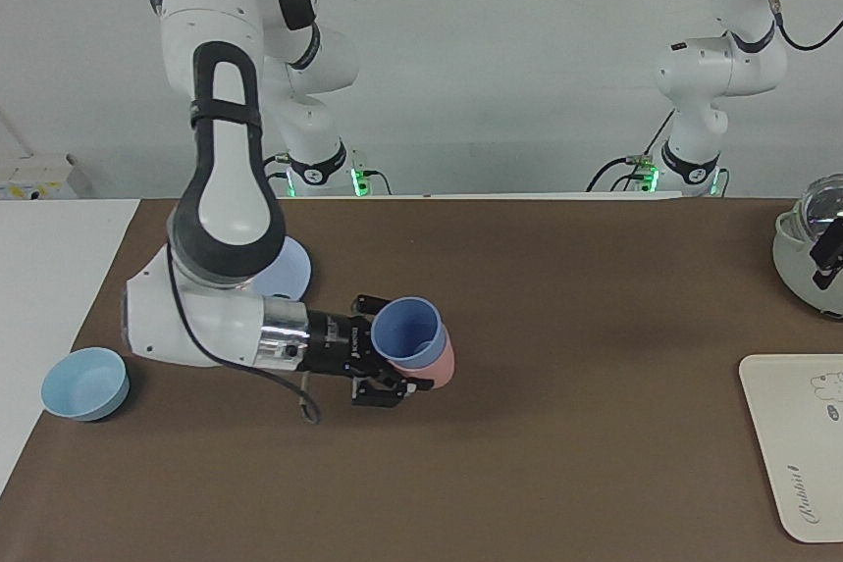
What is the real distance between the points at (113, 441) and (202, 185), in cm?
56.9
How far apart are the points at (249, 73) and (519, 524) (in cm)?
66.7
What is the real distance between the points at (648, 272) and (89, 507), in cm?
97.4
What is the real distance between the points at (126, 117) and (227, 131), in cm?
149.1
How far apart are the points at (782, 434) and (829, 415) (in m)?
0.093
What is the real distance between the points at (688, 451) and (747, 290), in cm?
35.2
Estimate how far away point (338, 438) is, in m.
0.933
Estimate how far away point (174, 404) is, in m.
0.963
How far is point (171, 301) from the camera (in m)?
0.604
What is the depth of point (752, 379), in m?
0.997
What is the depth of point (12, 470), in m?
0.888
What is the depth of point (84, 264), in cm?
112.2
